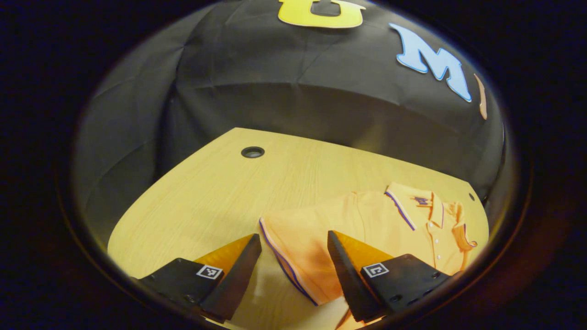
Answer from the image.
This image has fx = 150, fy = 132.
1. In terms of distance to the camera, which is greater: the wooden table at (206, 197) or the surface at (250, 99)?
Looks like the surface at (250, 99).
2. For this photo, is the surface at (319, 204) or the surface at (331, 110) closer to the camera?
That's the surface at (319, 204).
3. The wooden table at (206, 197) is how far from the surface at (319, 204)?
Around 18.4 centimeters.
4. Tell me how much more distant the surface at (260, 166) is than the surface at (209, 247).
Roughly 16.4 centimeters farther from the camera.
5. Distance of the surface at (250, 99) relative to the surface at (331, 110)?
Roughly 27.0 centimeters in a straight line.
